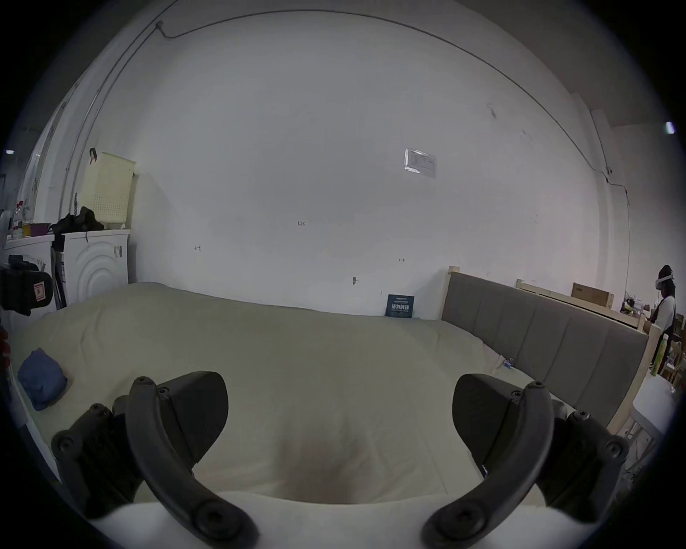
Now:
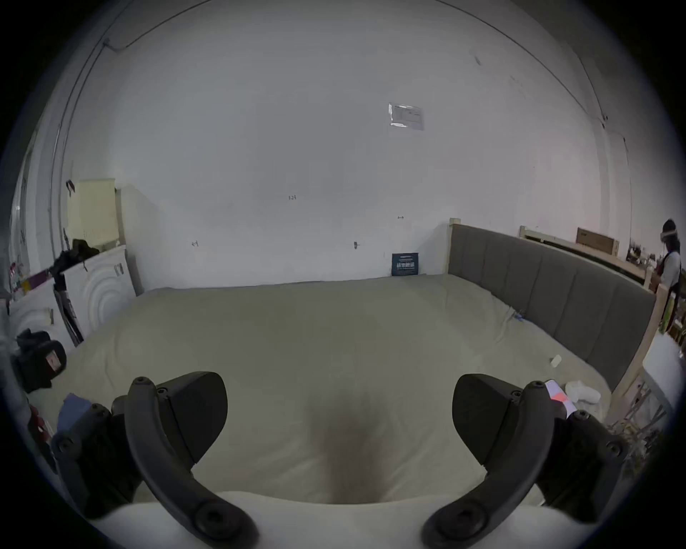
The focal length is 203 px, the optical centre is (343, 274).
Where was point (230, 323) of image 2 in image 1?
[217, 331]
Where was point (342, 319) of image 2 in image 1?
[330, 348]
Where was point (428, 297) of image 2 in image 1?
[419, 339]
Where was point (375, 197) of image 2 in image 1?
[380, 236]
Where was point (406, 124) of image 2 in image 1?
[419, 170]
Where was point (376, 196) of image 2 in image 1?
[381, 236]
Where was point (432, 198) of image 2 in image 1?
[434, 244]
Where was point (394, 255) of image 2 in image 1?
[391, 296]
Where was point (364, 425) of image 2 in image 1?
[341, 454]
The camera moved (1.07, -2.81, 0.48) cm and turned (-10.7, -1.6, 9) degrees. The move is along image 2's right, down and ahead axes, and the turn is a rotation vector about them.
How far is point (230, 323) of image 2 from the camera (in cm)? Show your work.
Same point in image 1: (217, 331)
Lens distortion: too large to triangulate
Depth ≈ 69.7 cm
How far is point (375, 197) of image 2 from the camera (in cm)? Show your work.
Same point in image 1: (380, 236)
Lens distortion: small
Corrected for the turn = (380, 236) rotated by (10.7, 1.6, -9) degrees = (378, 188)
Shift in y = 188 - 197 = -9 px, too small to triangulate
Depth ≈ 108.5 cm
